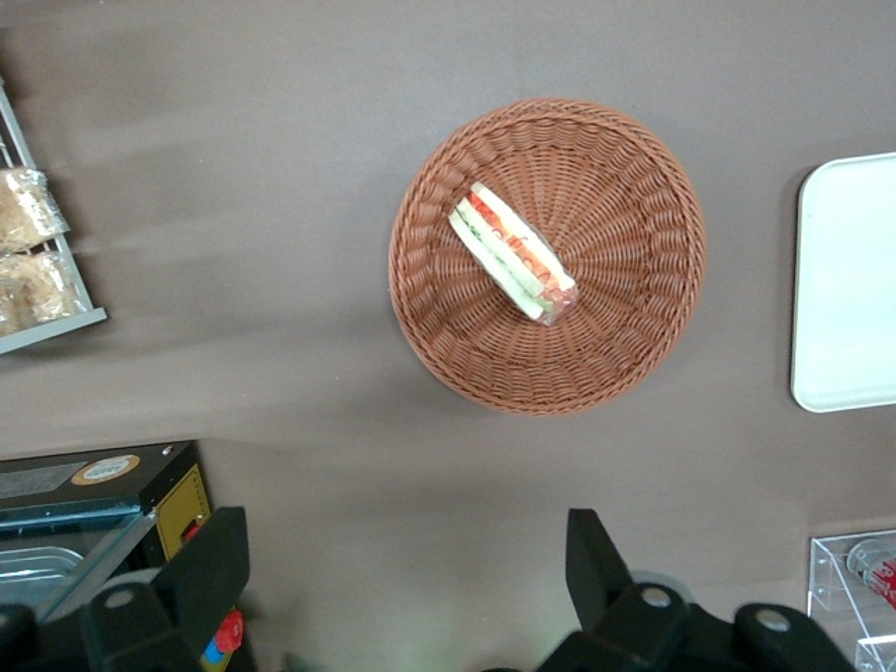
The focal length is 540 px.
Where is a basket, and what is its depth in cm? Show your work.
Location: (637, 252)
Endpoints: (499, 409), (594, 106)
Size in the image = sqrt((594 - 499)**2 + (409 - 106)**2) = 318 px
True size ~ 29.0 cm
Depth = focal length * true size / size in the image = 540 * 29.0 / 318 = 49.2 cm
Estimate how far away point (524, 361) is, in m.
0.572
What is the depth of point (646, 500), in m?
0.631
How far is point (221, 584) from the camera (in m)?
0.132
